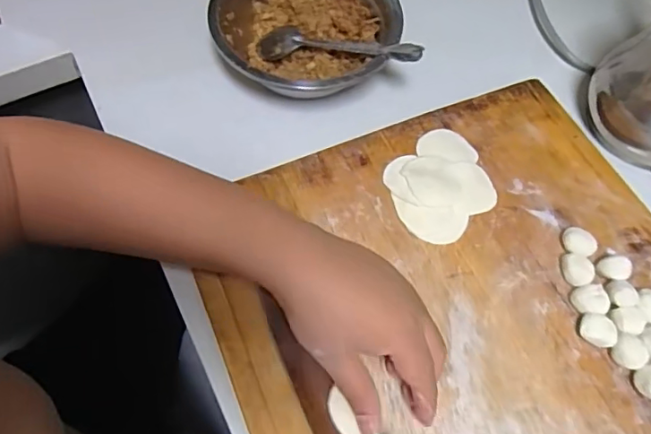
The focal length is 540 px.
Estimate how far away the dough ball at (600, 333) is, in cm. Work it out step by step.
Endpoints: (577, 331), (618, 331)
Physical size ~ 2.8 cm
Apparent size = 618 - 577 = 41 px
Depth = focal length * physical size / apparent size = 540 * 2.8 / 41 = 36.9 cm
